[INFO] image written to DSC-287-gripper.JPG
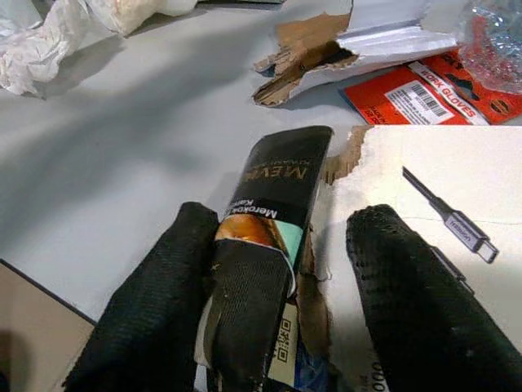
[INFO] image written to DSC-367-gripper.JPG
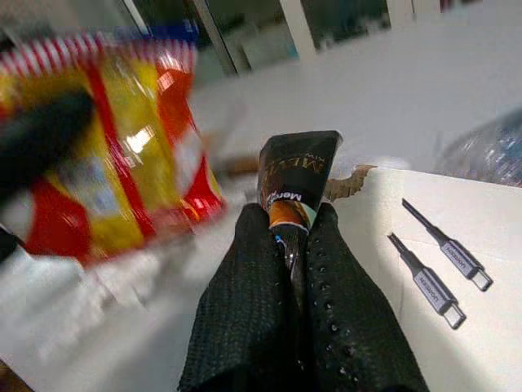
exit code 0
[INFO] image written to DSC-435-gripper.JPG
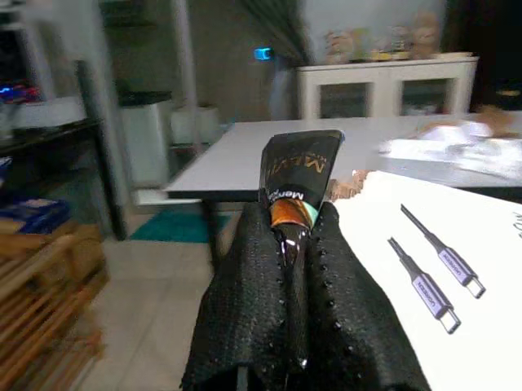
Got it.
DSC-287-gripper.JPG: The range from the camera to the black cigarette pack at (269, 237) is 3.3 in.
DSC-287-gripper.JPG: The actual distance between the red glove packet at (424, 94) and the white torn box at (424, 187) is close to 2.9 in.
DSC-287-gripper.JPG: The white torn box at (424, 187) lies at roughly 5.0 in from the camera.
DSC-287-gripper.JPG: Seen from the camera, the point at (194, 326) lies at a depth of 2.8 in.
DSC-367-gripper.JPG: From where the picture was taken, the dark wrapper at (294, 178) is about 3.9 in away.
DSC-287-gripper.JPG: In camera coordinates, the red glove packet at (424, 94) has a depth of 6.8 in.
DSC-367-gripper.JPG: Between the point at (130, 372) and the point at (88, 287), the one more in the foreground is the point at (130, 372).
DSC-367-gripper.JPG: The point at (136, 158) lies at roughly 7.6 in from the camera.
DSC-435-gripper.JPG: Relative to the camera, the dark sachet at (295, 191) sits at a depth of 3.7 in.
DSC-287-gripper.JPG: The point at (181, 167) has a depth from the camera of 6.5 in.
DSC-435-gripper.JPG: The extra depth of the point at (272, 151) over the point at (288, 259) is 1.5 in.
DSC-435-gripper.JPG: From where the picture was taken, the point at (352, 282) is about 2.5 in away.
